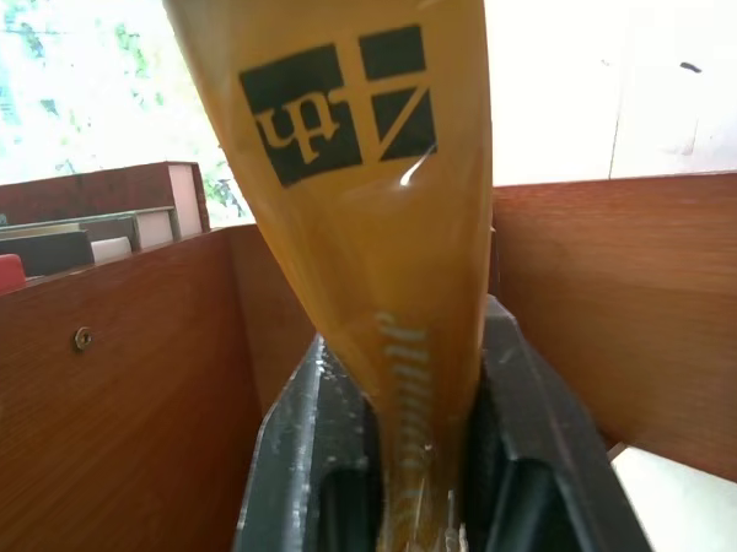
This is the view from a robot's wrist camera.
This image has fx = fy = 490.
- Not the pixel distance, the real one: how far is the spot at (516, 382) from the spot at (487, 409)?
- 0.5 cm
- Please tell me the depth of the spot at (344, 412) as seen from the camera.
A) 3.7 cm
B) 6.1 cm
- B
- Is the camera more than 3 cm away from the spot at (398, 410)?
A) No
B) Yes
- B
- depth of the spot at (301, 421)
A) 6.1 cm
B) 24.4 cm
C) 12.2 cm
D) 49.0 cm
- A
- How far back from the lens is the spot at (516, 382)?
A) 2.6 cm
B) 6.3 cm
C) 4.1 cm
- B
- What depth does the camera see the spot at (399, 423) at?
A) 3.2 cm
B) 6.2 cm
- B
